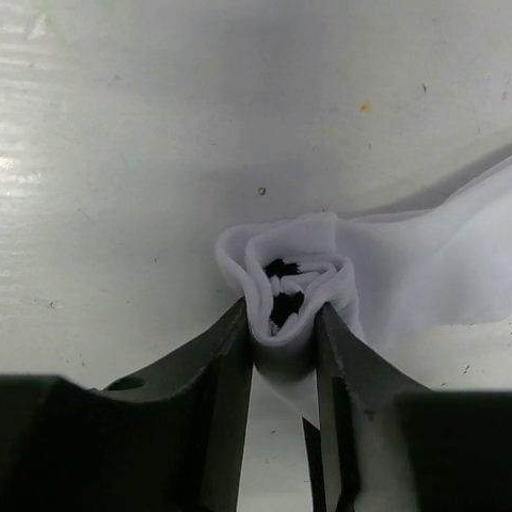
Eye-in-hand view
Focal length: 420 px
Please report the left/right offset of the white sock from the gripper. In inches, please. Tell me briefly.
Answer:
About 3.0 inches right.
Tell me the along-axis distance from the gripper's tips to the white sock. In inches, please. Answer in a sentence.
Answer:
I'd say 1.3 inches.
